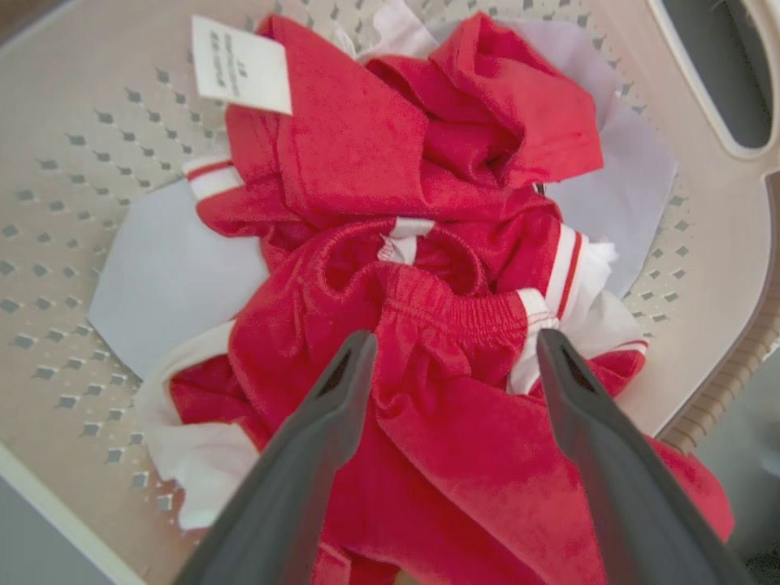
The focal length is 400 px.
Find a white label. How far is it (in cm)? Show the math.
Position in the image: (240, 65)
Edges: (234, 103), (248, 31)
Size in the image = sqrt((248 - 234)^2 + (103 - 31)^2) = 73 px
Real size ≈ 2.6 cm
Distance = focal length * real size / size in the image = 400 * 2.6 / 73 = 14.2 cm
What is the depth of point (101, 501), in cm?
13.1
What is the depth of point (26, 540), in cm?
21.3
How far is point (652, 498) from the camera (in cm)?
6.2
